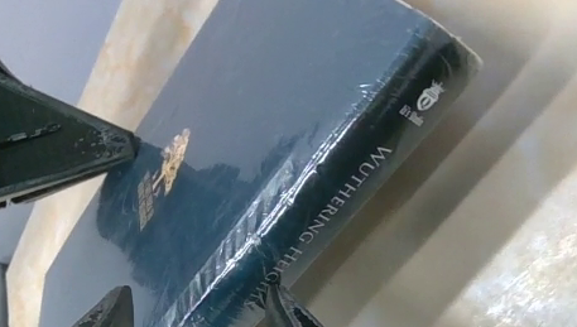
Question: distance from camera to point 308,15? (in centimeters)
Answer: 17.4

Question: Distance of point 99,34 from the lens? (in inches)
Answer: 19.7

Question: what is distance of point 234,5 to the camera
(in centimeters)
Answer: 23.3

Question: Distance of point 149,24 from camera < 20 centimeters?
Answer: no

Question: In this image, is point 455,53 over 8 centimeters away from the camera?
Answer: yes

